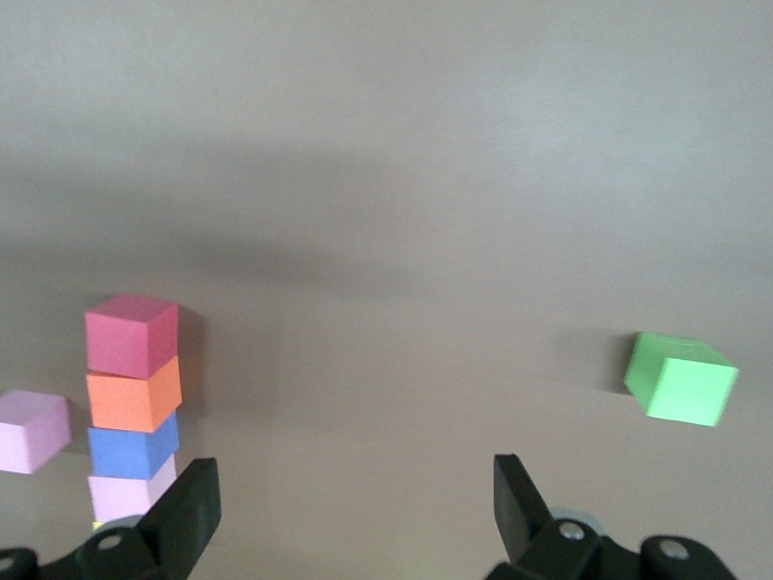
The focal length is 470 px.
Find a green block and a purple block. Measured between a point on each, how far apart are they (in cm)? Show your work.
Green block: at (680, 380), depth ≈ 41.1 cm
Purple block: at (116, 496), depth ≈ 49.3 cm
Difference across the image ≈ 56.7 cm
Depth difference = 49.3 - 41.1 = 8.2 cm
Total distance = sqrt(difference across the image^2 + depth difference^2) = sqrt(56.7^2 + 8.2^2) = 57.3 cm
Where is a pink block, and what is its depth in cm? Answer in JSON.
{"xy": [129, 329], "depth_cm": 43.6}
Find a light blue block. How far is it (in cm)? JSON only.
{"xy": [122, 453], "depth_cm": 47.8}
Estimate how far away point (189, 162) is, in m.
0.45
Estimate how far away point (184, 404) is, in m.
0.53
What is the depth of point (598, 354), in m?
0.47
